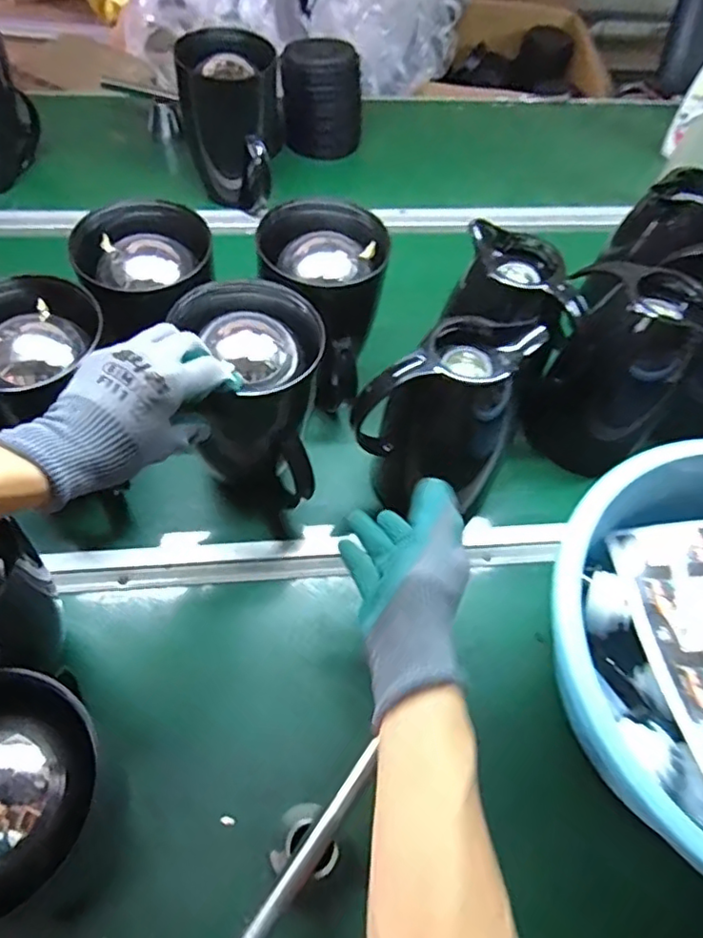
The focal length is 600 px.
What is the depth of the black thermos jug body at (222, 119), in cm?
81.9
